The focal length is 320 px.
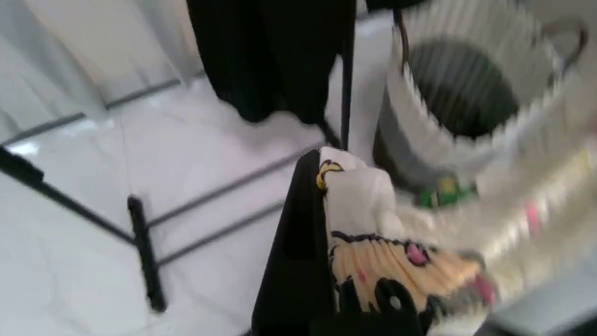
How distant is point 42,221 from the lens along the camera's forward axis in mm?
1063

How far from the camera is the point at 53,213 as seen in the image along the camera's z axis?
3.529ft

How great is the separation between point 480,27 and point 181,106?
1.068 meters

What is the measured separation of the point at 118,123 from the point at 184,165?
38.4 cm

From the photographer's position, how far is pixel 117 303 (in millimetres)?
901

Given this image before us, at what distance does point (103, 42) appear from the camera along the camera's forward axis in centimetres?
113.1

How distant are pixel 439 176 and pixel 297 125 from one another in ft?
1.895

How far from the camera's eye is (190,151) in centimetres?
116.4

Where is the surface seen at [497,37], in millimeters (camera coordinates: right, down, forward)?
(515, -339, 819)

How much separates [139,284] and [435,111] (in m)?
1.103

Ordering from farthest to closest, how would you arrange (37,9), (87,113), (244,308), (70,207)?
(87,113)
(37,9)
(244,308)
(70,207)

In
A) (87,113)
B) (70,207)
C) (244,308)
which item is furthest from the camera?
(87,113)

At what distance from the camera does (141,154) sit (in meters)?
1.177

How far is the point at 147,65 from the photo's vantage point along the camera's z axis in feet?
4.115

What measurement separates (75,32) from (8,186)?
2.048ft

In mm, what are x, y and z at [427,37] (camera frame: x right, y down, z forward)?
(370, -375, 906)

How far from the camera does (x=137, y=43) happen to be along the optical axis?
1176 mm

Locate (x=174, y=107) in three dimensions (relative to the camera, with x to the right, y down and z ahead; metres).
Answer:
(-0.505, -0.246, 1.284)

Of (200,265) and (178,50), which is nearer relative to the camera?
(200,265)

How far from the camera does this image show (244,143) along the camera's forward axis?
3.808 feet

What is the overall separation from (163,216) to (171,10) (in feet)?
2.427

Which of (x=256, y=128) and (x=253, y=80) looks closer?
(x=253, y=80)
